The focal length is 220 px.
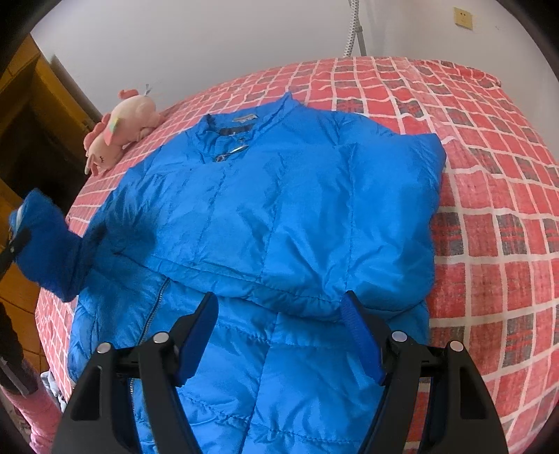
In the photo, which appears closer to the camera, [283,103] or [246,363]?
[246,363]

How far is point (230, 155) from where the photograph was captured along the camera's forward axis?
260 millimetres

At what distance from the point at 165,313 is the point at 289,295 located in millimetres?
116

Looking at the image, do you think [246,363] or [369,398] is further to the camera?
[246,363]

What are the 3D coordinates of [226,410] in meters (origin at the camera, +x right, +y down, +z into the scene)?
(-0.038, 0.120, 0.111)

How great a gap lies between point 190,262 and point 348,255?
136mm

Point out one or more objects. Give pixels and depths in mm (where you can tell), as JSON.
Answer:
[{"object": "red checked bedspread", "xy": [489, 210]}, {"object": "blue jacket", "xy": [280, 210], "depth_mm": 181}]

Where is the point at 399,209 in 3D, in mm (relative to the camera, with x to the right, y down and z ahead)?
(82, -20, 130)

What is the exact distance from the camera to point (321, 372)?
0.372 ft

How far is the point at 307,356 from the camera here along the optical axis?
0.399 ft

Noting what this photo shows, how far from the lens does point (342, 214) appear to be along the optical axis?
0.539 feet

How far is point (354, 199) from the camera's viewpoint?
16.2 cm

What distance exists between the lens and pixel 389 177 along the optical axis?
0.143 m

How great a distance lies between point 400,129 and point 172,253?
0.985 feet

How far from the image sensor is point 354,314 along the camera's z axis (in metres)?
0.096

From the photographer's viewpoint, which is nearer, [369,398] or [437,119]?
[369,398]

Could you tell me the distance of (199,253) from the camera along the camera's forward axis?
183mm

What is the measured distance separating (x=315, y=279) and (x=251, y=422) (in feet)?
0.377
